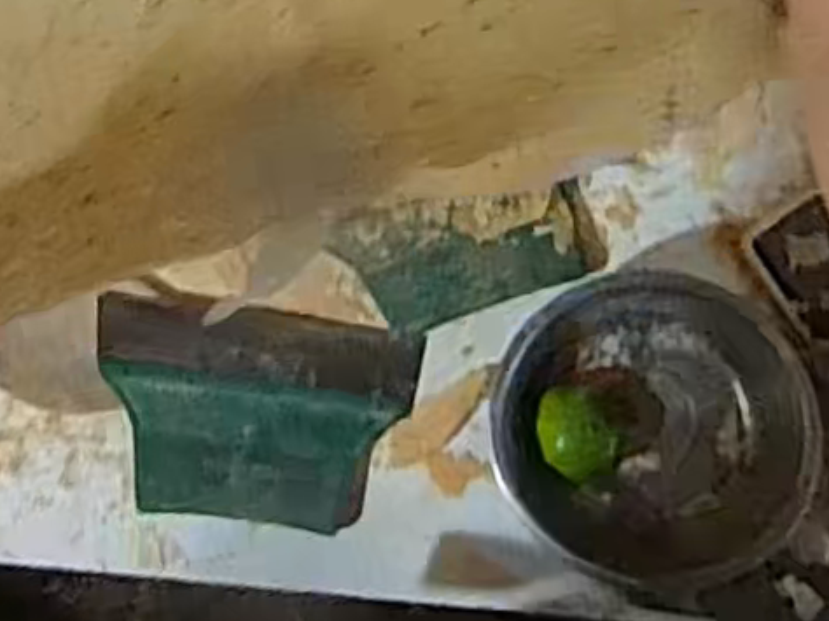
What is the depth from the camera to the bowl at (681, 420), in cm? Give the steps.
Opposite edges: (662, 268), (662, 605)
True size across the line of sight: about 19.1 cm
Size in the image = 605 - 268 = 337 px
Focal length: about 1120 px
Depth = focal length * true size / size in the image = 1120 * 19.1 / 337 = 63.5 cm
